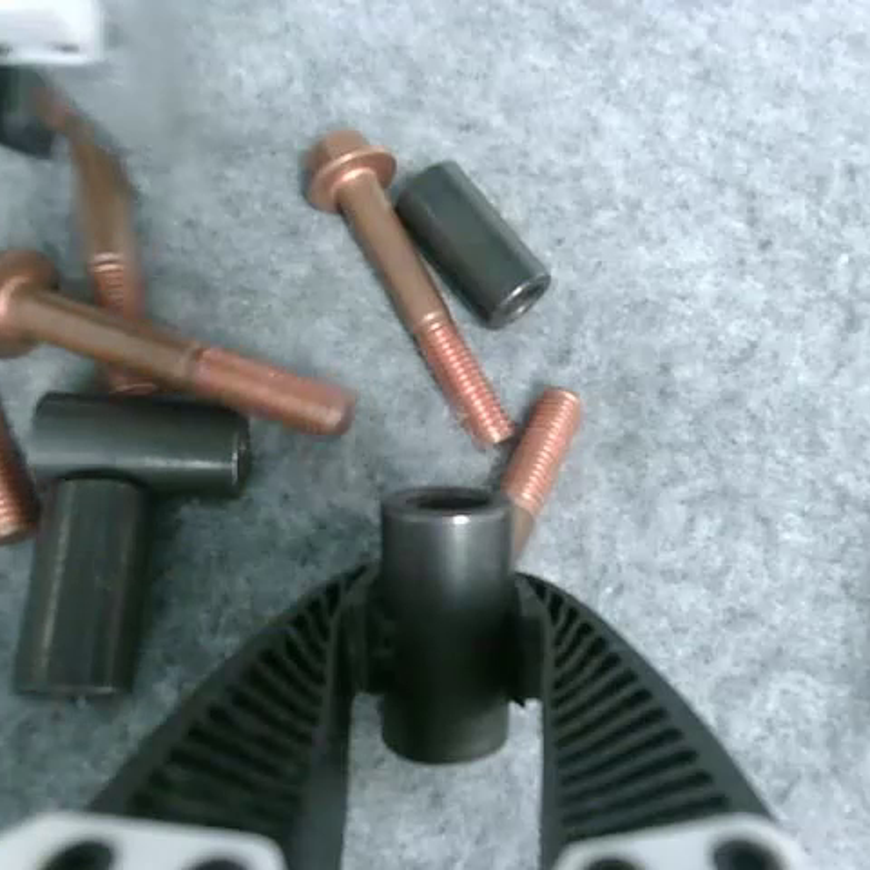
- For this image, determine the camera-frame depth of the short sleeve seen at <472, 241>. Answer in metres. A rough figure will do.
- About 0.17 metres.
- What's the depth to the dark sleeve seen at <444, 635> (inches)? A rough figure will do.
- About 4 inches.
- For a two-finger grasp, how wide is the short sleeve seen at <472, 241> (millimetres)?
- About 18 millimetres.
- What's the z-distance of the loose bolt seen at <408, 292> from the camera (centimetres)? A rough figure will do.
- About 17 centimetres.
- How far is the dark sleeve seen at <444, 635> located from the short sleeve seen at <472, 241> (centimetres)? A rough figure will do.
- About 9 centimetres.
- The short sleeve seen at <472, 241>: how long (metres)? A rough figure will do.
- About 0.04 metres.
